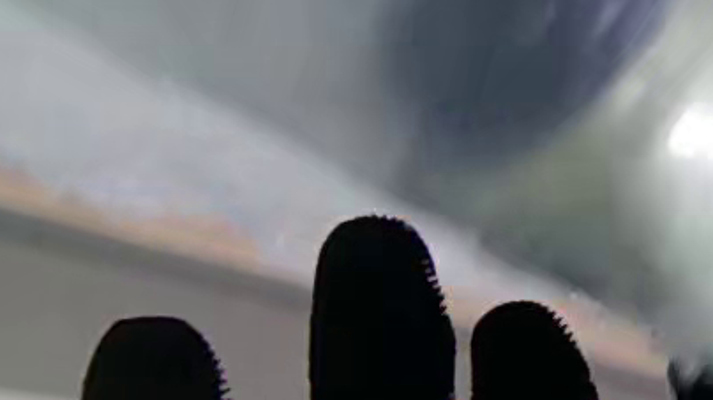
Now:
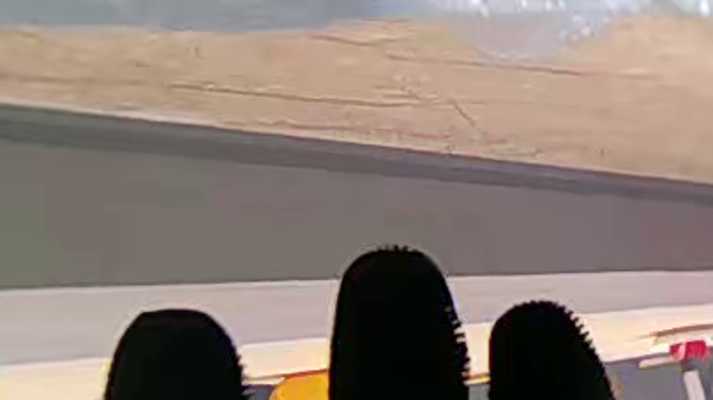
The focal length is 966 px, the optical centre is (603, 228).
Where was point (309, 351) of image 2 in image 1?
out of view
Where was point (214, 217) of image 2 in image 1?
[291, 371]
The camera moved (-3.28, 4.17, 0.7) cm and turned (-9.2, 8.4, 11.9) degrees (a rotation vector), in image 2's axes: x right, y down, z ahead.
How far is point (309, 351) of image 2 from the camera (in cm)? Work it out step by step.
Match in image 1: out of view, so can't triangulate
Depth ~ 50.6 cm
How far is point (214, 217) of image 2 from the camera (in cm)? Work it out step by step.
Match in image 1: (291, 371)
Lens distortion: small
Without the rotation = (291, 371) rotated by (9.2, -8.4, -11.9) degrees = (156, 298)
Shift in y = 298 - 217 = 81 px
Pixels from centre = 298 - 228 = 70 px
Depth = (focal length * move down - pixels from centre * move ahead) / shift = (966 * 4.17 - 70 * 0.7) / 81 = (4028.22 - 49) / 81 = 3979.22 / 81 = 49.1 cm
